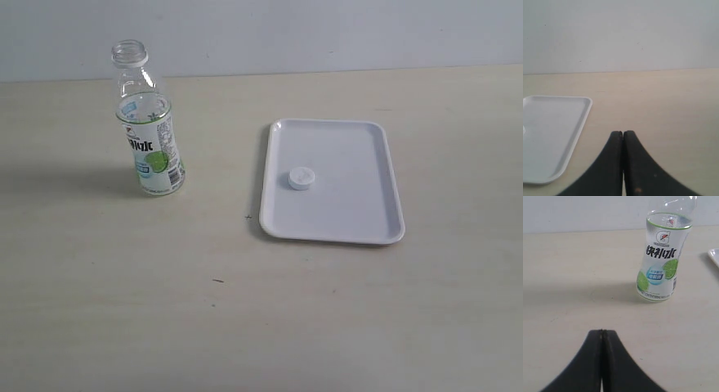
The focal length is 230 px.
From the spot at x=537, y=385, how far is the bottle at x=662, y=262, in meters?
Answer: 0.250 m
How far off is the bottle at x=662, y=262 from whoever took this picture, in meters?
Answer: 0.374 m
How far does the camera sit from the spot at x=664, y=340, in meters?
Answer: 0.351 m
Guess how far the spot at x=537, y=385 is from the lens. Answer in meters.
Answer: 0.276 m
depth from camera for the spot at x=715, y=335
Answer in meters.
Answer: 0.367 m
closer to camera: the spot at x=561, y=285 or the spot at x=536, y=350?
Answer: the spot at x=536, y=350
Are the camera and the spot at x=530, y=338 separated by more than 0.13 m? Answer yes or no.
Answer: yes
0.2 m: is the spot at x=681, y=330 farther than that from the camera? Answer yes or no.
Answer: yes
